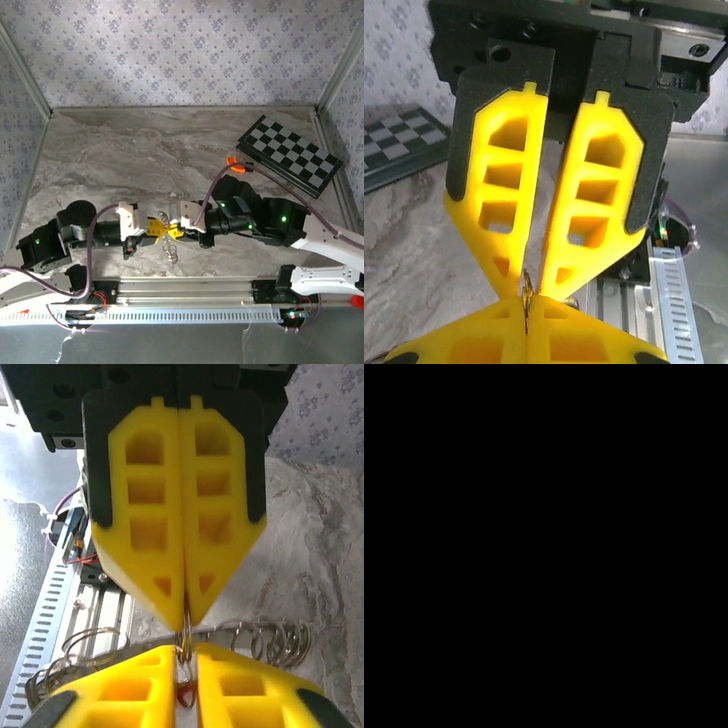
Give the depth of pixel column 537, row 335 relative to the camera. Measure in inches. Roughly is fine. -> around 3 inches
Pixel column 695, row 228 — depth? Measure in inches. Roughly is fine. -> around 22 inches
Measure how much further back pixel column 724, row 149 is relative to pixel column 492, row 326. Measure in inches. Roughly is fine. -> around 26 inches
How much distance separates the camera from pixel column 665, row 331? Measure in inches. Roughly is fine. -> around 16 inches
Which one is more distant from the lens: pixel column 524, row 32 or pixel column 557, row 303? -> pixel column 524, row 32
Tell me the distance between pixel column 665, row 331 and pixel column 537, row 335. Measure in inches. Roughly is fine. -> around 16 inches
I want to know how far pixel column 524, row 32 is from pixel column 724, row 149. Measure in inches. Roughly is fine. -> around 29 inches
